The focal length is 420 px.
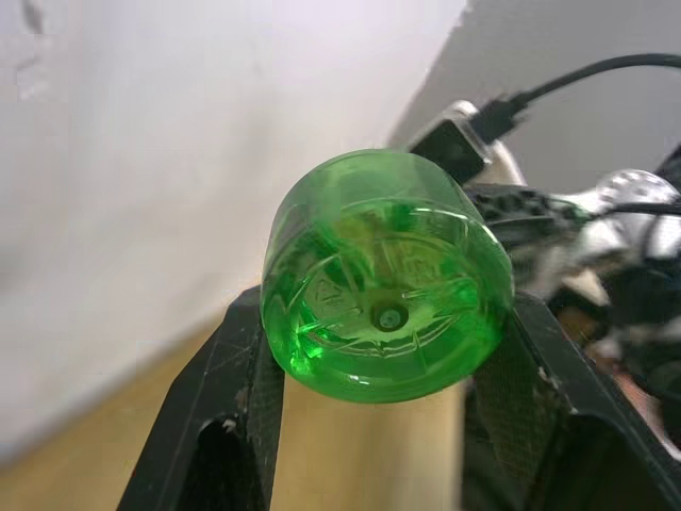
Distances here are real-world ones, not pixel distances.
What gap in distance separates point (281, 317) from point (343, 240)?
0.018m

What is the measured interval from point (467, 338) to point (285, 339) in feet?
0.106

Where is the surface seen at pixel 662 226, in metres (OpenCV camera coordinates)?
(0.209, -0.018, 0.268)

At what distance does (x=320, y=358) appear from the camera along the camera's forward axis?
0.076 m

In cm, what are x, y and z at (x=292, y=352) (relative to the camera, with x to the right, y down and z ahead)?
(-0.9, 1.7, 7.5)

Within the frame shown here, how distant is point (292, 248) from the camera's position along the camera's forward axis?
0.068 metres

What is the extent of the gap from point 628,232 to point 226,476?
29.7 cm

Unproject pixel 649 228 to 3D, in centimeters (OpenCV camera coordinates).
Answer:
(20.1, -1.7, 27.0)

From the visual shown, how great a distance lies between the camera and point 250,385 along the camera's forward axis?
6.3 centimetres

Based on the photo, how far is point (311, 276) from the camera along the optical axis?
0.069 m

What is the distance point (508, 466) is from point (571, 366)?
2.2 cm

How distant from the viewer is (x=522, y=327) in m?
0.069

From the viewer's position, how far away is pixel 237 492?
0.206 feet

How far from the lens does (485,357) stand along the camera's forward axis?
7.6 cm

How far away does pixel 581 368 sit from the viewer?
0.062m

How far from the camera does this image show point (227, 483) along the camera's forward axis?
6.2 cm
